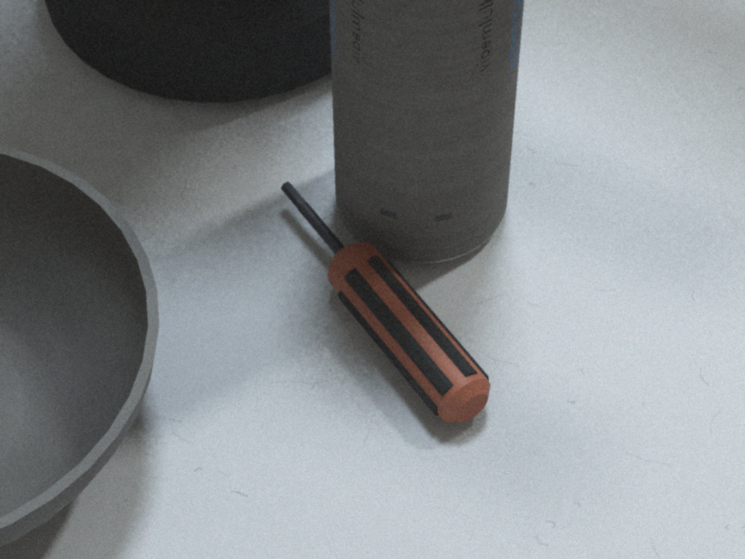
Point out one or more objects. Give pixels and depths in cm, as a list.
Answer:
- screwdriver (402, 324): 54.0 cm

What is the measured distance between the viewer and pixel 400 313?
54.2 cm

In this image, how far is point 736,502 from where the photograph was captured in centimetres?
52.4

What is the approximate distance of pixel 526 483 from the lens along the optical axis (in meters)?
0.528

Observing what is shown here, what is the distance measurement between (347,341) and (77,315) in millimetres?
79

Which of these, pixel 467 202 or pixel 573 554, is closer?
pixel 573 554

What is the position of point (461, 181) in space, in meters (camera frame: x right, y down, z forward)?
(0.025, -0.028, 0.542)

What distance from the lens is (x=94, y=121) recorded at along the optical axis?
1.999ft

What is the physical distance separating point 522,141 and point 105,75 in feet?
0.448

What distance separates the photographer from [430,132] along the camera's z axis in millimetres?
522

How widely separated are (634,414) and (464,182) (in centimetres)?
8.2

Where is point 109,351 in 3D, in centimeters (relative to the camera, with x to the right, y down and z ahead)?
(-7.4, 2.0, 53.5)

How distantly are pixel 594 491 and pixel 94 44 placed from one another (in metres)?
0.217

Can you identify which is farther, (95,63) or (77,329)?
(95,63)

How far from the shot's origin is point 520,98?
61.5cm

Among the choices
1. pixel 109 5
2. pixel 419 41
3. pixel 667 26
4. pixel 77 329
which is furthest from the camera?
pixel 667 26

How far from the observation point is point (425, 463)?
1.744 ft

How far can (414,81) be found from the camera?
506 millimetres
